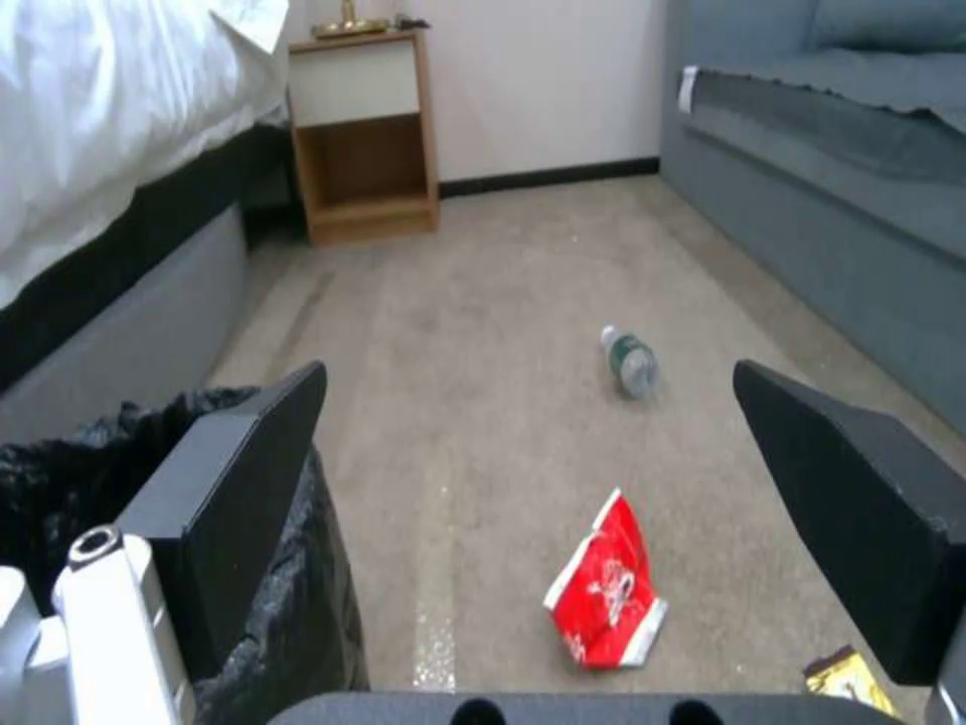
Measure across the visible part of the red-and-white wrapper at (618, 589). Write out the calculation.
Actual size ≈ 11.3 cm
Edge pixels: (571, 558), (663, 619)
Size in pixels = √((663 - 571)² + (619 - 558)²) = 110 px
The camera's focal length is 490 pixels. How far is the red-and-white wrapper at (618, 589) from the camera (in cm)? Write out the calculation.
Distance = focal length × actual size / size in pixels = 490 × 11.3 / 110 = 50.3 cm
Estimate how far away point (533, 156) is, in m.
1.802
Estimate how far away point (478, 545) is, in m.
0.615
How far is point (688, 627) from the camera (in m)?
0.507
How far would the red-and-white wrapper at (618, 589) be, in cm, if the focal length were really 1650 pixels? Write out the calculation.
Distance = focal length × actual size / size in pixels = 1650 × 11.3 / 110 = 169.5 cm
